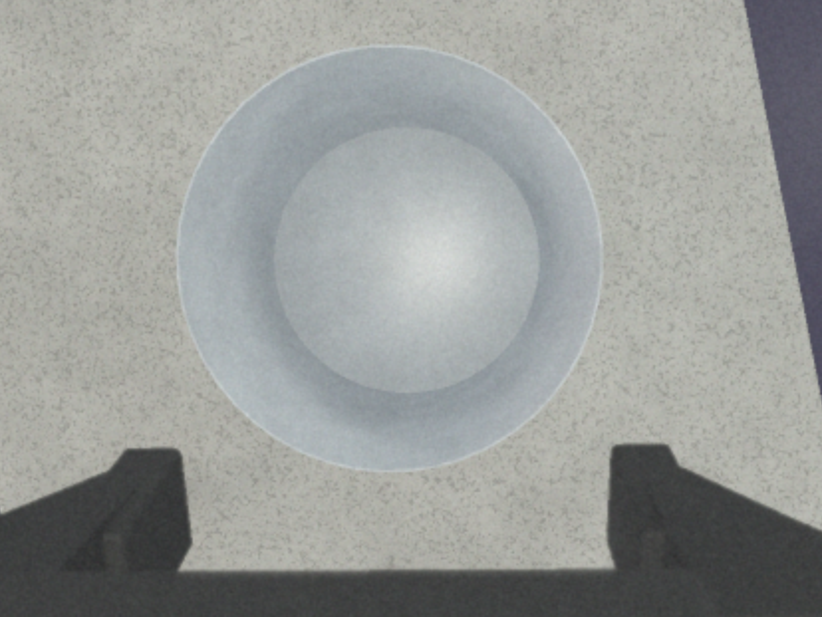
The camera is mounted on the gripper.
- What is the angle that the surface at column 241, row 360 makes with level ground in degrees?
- About 85°.
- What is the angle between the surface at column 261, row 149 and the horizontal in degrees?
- About 85°.
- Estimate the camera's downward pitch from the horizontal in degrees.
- About 86°.
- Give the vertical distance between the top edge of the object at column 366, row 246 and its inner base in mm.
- About 159 mm.
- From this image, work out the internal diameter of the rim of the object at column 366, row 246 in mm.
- About 207 mm.
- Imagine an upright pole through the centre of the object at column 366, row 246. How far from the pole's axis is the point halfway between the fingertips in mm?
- About 42 mm.
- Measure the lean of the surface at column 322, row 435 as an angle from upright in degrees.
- About 5°.
